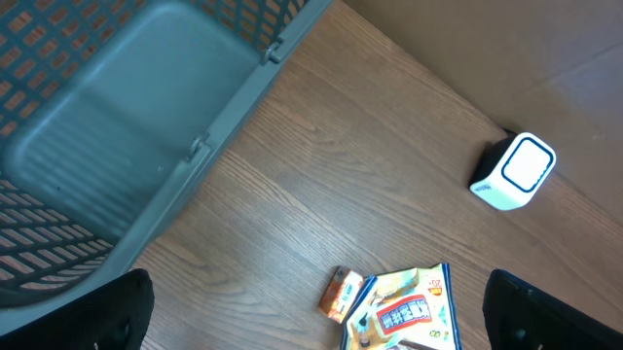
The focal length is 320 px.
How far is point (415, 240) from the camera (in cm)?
56.0
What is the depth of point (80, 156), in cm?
43.6
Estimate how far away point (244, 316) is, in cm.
47.2
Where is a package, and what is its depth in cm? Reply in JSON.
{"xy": [401, 319], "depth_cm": 47.9}
